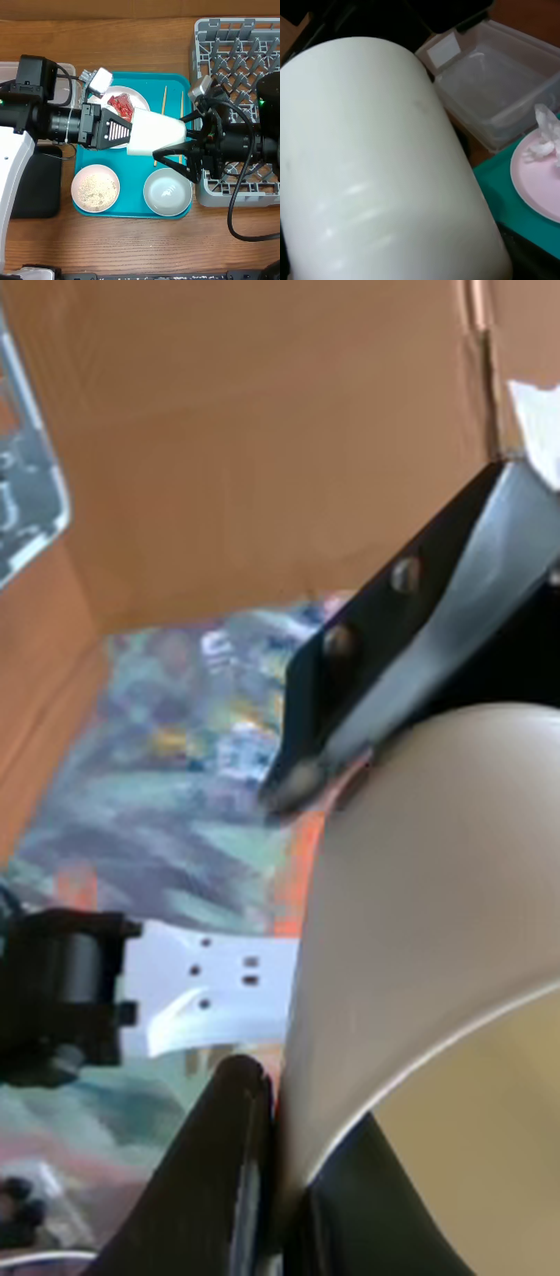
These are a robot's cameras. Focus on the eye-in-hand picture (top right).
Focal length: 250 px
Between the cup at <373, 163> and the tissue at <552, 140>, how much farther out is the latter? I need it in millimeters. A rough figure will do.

369 mm behind.

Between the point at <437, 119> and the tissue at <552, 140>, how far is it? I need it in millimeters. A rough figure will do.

405 mm or so.

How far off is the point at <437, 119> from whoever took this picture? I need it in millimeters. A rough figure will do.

It's roughly 83 mm from the lens.

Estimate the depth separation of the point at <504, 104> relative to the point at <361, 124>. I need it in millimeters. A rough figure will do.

The gap is 500 mm.

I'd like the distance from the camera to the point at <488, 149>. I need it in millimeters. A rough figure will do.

517 mm from the camera.

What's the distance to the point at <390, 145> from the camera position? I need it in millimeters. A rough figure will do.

67 mm from the camera.

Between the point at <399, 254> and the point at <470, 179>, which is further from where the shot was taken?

the point at <470, 179>

